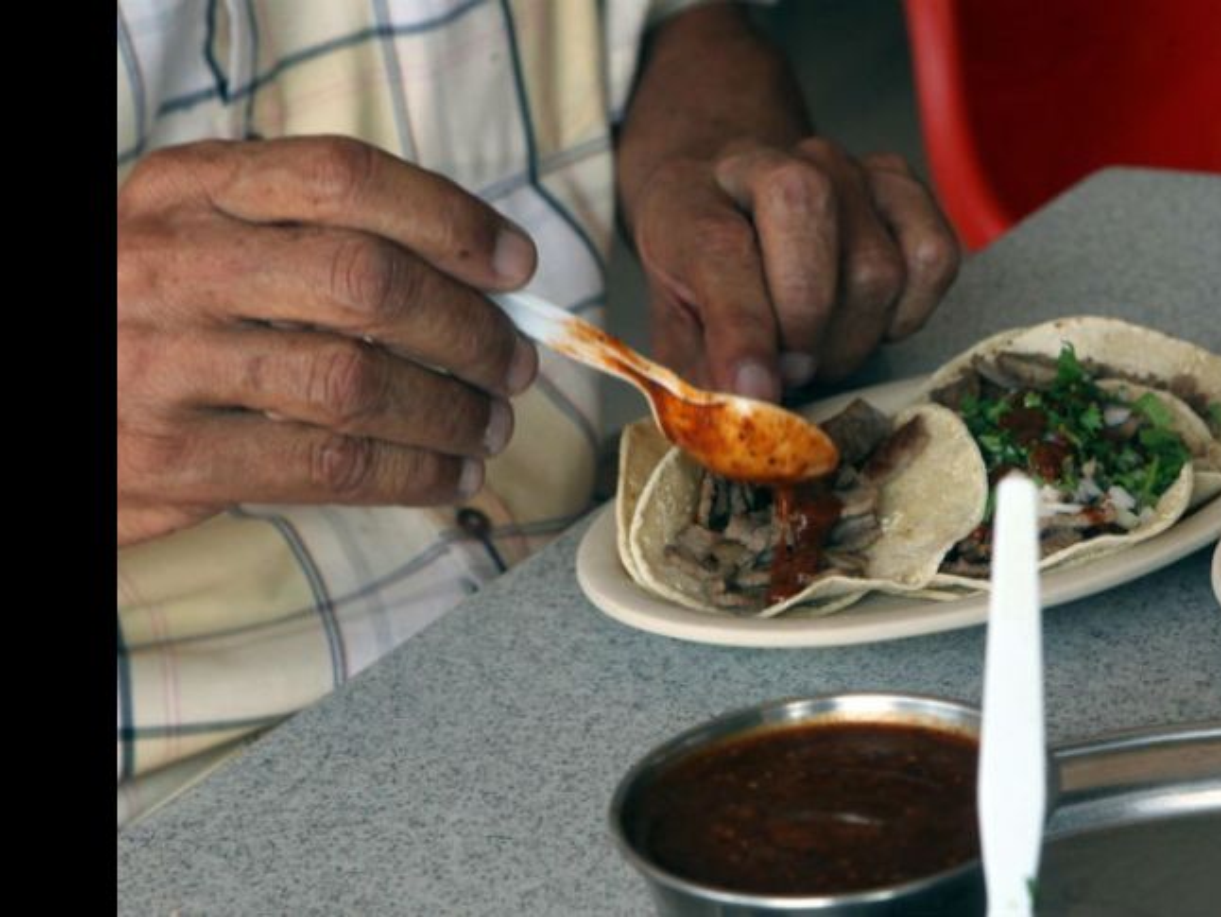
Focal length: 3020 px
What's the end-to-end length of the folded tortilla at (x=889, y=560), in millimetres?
114
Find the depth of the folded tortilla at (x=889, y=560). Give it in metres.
0.93
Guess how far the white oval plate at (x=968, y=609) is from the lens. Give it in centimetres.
87
